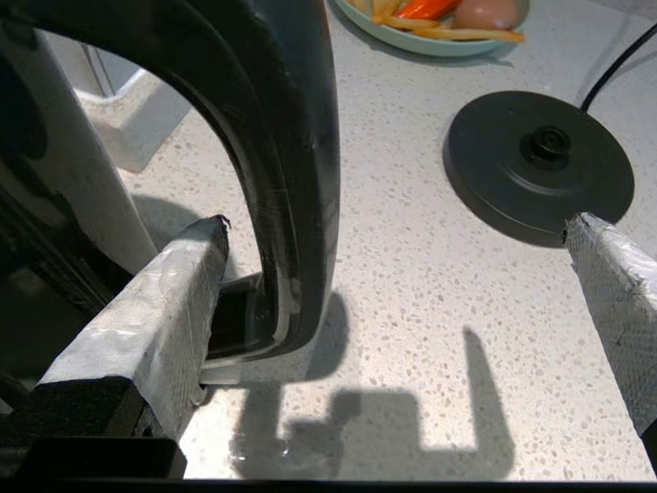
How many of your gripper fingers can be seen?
Two of your gripper fingers can be seen.
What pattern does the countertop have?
Small speckles
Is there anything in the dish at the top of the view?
Yes, there is.
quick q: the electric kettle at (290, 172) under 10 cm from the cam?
yes
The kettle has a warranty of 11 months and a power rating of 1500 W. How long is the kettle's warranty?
11 months
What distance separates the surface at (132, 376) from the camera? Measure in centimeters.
7.7
